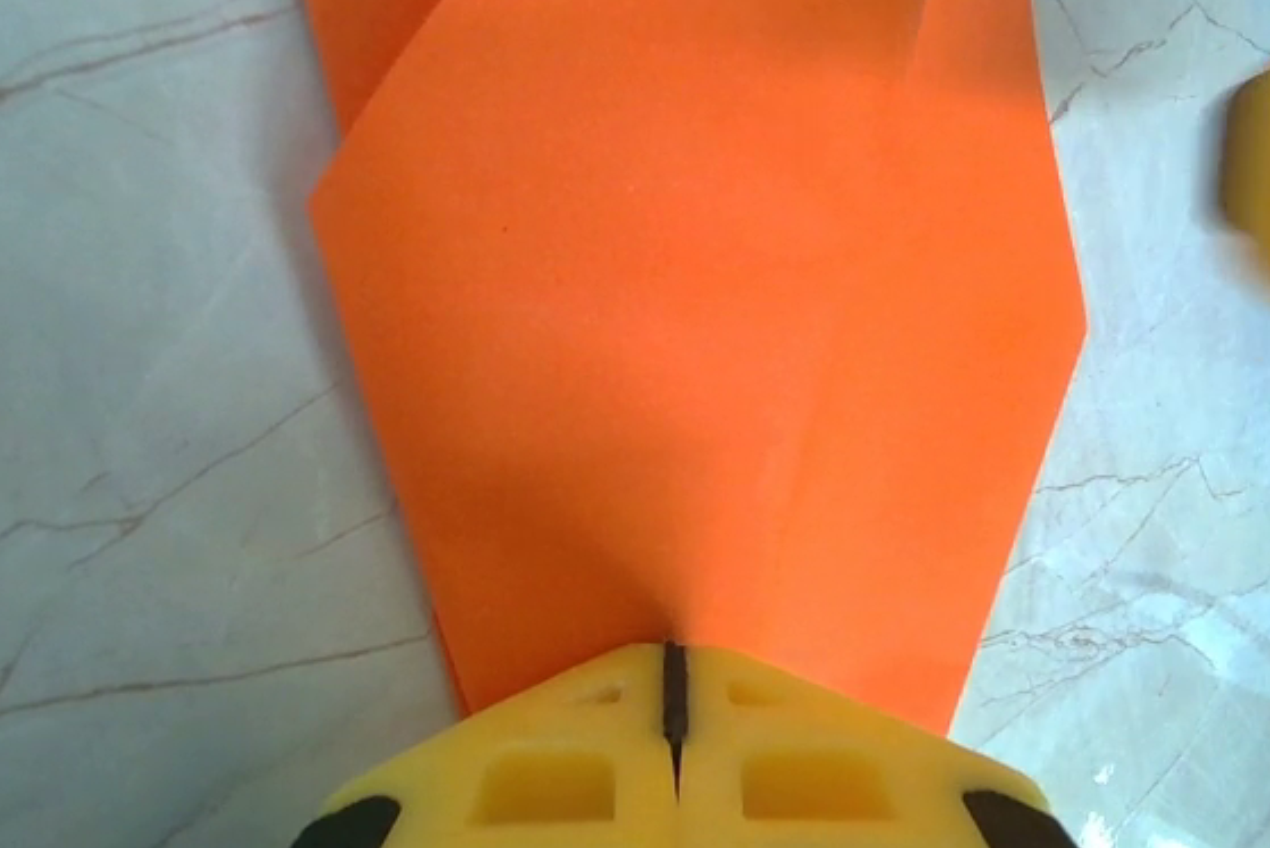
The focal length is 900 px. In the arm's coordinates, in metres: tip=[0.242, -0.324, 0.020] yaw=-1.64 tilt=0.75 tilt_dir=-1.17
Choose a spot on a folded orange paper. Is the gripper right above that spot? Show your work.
Folded orange paper: at (705, 267)
Spot straight below the gripper: (655, 684)
Gap right in the picture ≈ 0.004 m
Gap up in the picture ≈ 0.044 m
Picture right, in the arm's axes = (cos(yaw), sin(yaw)) = (cos(-1.64), sin(-1.64)) = (-0.069, -0.998)
Picture up, in the arm's axes = (-sin(yaw), cos(yaw)) = (0.998, -0.069)
Move = gap right × picture right + gap up × picture up = 0.004 × (-0.069, -0.998) + 0.044 × (0.998, -0.069) = (0.044, -0.007) m
Goal = tip + move = (0.242, -0.324) + (0.044, -0.007) = (0.286, -0.331) m
Distance to move = √(0.044² + (-0.007)²) = 0.045 m
Lined up (within 0.02 m)? 0.045 ≥ 0.02, so no
